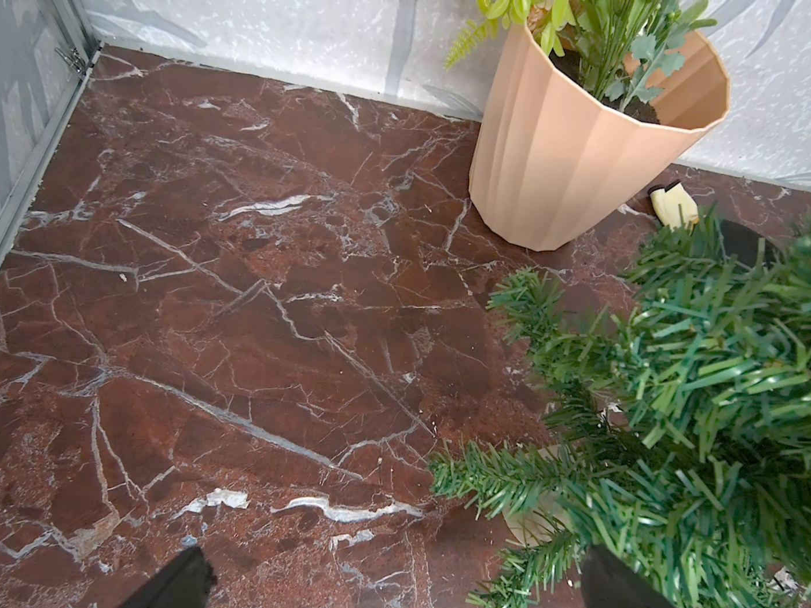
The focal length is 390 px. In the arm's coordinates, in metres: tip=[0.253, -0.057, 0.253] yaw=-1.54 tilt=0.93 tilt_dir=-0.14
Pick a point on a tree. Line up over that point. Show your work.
Tree: pixel (741, 391)
Spot straight below the gripper: (326, 548)
Offset right in the picture: about 0.120 m
Offset up in the picture: about 0.048 m
Picture right, in the arm's axes = (cos(yaw), sin(yaw)) = (cos(-1.54), sin(-1.54)) = (0.031, -1.000)
Picture up, in the arm's axes = (-sin(yaw), cos(yaw)) = (1.000, 0.031)
Move = offset right * picture right + offset up * picture up = 0.120 * (0.031, -1.000) + 0.048 * (1.000, 0.031) = (0.052, -0.119) m
New position = tip + move = (0.253, -0.057) + (0.052, -0.119) = (0.305, -0.176) m
Length of the move = sqrt(0.052^2 + (-0.119)^2) = 0.130 m
Lined up already (within 0.02 m)? 0.130 >= 0.02, so no
